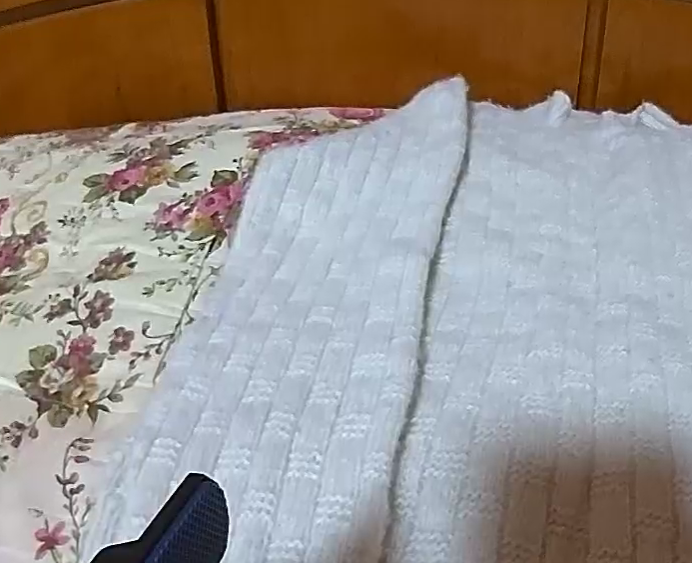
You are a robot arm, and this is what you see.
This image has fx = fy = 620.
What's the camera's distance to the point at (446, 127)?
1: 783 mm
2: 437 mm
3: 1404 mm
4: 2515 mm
2
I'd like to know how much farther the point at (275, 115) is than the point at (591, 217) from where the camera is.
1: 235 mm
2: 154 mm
1
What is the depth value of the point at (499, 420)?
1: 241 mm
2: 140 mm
1
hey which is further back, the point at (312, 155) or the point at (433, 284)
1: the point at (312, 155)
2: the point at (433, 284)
1
